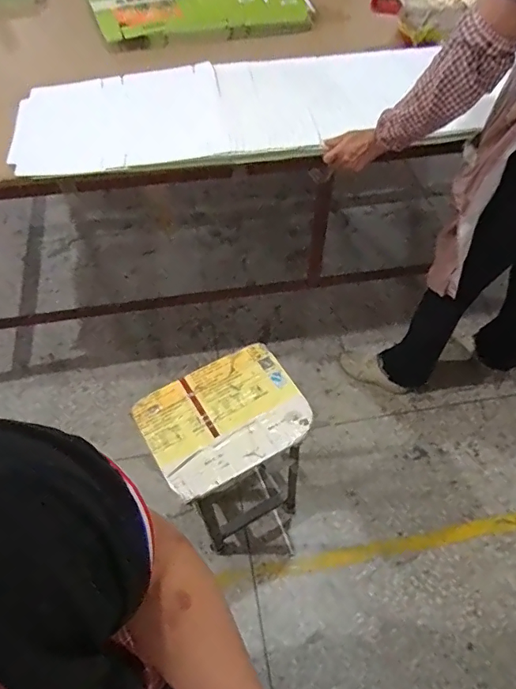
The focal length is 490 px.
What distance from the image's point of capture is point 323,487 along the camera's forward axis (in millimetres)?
1427

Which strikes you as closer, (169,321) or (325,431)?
(325,431)

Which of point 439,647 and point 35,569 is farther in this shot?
point 439,647

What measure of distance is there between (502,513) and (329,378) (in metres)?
0.676

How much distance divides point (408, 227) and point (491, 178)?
4.107ft

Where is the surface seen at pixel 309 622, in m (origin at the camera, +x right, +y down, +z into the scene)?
(0.133, 0.717, 1.182)

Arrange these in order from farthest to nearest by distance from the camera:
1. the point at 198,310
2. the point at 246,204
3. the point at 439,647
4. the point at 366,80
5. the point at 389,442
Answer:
the point at 246,204 > the point at 198,310 > the point at 389,442 > the point at 366,80 > the point at 439,647

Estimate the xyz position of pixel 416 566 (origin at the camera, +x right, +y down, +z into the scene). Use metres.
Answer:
(0.435, 0.611, 1.271)

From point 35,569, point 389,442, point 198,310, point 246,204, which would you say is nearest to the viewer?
point 35,569

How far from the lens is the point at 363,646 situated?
3.793 ft

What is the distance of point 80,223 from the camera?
2.243 m

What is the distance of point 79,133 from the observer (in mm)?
1368

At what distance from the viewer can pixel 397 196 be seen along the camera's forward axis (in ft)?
7.162

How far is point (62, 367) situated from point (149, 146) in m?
0.827

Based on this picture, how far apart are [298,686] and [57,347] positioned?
4.475 feet

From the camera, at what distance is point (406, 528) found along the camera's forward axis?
133.8 cm

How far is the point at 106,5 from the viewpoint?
1.531 meters

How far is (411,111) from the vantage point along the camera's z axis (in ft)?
3.130

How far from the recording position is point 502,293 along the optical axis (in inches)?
59.91

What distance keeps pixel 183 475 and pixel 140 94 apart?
1022 millimetres

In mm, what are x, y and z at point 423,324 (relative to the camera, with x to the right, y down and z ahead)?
(465, -52, 1366)

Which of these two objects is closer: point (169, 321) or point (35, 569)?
point (35, 569)

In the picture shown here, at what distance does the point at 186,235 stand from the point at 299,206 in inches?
19.51
